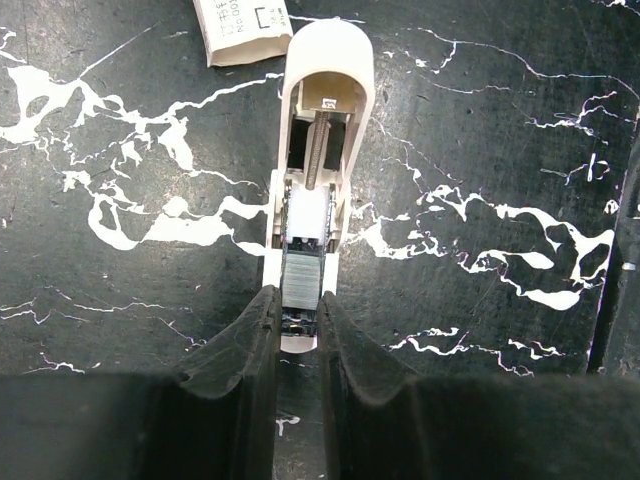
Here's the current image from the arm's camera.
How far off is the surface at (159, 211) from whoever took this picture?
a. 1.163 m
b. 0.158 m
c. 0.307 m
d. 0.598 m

b

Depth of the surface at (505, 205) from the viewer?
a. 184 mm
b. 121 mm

a

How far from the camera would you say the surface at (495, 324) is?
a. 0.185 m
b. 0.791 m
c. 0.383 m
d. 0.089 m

a

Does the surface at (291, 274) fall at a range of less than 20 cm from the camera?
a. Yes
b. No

a

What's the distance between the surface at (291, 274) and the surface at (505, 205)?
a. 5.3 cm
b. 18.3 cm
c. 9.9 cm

c

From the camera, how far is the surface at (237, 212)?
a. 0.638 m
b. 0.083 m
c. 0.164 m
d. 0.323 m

c

